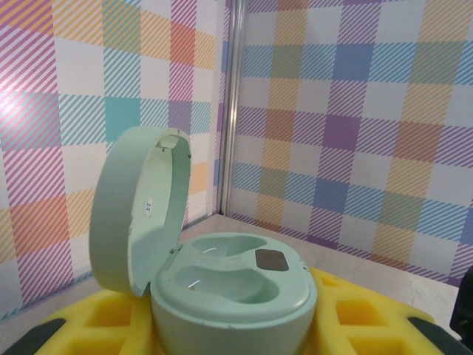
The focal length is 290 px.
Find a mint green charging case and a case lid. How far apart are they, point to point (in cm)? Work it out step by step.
Mint green charging case: pixel (233, 293), depth ≈ 6.8 cm
Case lid: pixel (138, 253), depth ≈ 7.5 cm
Offset in the image plane ≈ 2.6 cm
Depth offset = 7.5 - 6.8 = 0.7 cm
Total distance = sqrt(offset in the image plane^2 + depth offset^2) = sqrt(2.6^2 + 0.7^2) = 2.7 cm
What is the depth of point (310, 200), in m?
0.847
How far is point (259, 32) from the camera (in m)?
0.835
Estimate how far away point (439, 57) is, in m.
0.634
